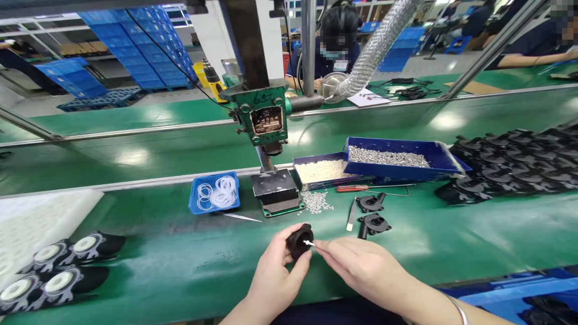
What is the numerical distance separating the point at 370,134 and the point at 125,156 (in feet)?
4.524

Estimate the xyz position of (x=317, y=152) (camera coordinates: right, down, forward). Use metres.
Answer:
(0.176, -0.076, 0.989)

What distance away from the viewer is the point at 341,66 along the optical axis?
1.069 m

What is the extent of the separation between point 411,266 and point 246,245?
34.7cm

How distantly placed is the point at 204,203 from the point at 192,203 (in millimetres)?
41

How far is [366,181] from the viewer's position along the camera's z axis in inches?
18.87

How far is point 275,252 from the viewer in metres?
0.208

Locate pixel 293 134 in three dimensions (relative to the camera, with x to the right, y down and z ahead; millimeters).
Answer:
(26, -207, 891)

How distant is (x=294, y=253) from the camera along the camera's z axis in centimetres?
22.9

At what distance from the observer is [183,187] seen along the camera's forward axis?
1.600ft

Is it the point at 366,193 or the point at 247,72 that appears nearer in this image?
the point at 247,72

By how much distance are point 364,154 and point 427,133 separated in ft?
3.521

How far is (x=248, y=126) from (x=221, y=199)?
1.078ft

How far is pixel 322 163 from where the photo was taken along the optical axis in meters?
0.504

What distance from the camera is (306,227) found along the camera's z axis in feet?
0.841

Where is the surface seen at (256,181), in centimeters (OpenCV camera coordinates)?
(-7.4, 5.9, 35.5)

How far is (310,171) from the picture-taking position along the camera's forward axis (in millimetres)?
497

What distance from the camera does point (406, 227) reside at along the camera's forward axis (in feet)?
1.171

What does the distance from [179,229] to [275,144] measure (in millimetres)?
392

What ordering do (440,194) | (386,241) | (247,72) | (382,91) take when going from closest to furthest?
1. (247,72)
2. (386,241)
3. (440,194)
4. (382,91)

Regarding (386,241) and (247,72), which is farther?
(386,241)

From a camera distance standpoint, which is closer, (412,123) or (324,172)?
(324,172)

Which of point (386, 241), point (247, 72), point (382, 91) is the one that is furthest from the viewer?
point (382, 91)
